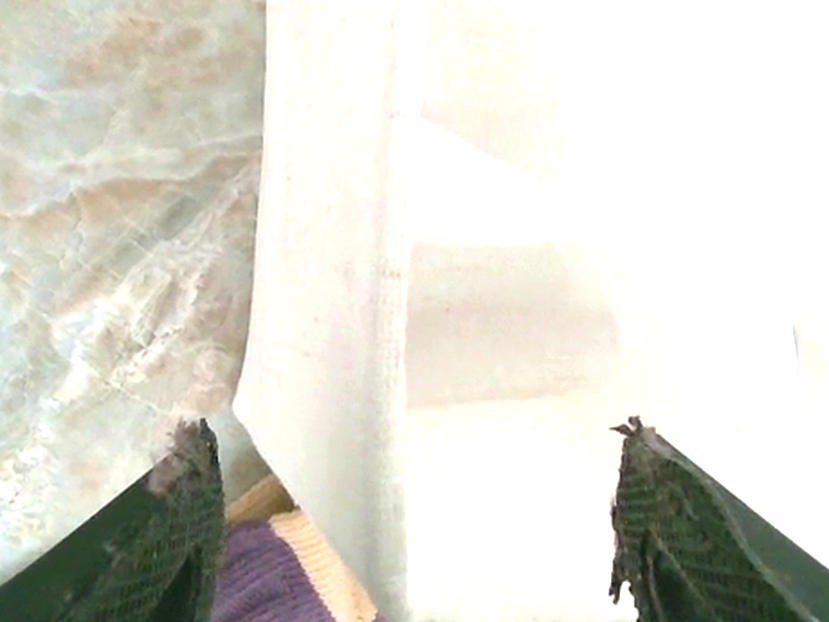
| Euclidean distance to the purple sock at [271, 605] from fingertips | 0.096 metres |
